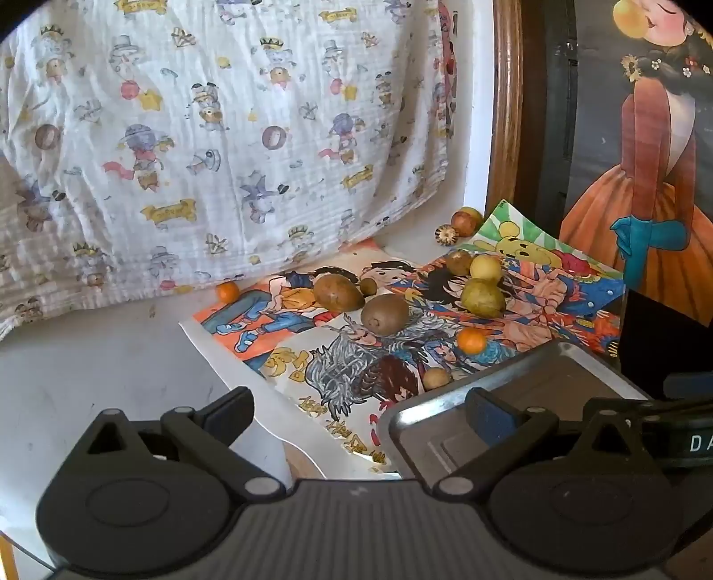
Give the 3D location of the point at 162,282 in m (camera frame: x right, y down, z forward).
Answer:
(-0.265, -0.038, 0.388)

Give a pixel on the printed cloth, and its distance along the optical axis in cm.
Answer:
[200,133], 33.1 cm

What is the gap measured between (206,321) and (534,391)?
16.84 inches

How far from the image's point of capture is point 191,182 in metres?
0.352

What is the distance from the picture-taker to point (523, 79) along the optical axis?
58.3 centimetres

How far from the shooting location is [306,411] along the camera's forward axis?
0.295 meters

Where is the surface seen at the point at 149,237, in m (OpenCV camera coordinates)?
(-0.262, -0.091, 0.346)

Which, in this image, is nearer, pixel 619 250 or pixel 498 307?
pixel 498 307

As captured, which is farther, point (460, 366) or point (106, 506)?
point (460, 366)

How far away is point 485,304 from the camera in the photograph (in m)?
0.432

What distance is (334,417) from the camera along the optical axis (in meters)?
0.290

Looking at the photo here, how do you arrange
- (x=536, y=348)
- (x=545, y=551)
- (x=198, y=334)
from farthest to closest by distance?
(x=198, y=334), (x=536, y=348), (x=545, y=551)

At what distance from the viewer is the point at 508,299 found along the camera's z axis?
0.508m

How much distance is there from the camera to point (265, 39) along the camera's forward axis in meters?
0.318

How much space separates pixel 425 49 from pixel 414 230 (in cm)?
41.5

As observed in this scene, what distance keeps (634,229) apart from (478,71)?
23.91 inches

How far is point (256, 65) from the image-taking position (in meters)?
0.331

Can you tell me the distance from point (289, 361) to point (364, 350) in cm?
8.9
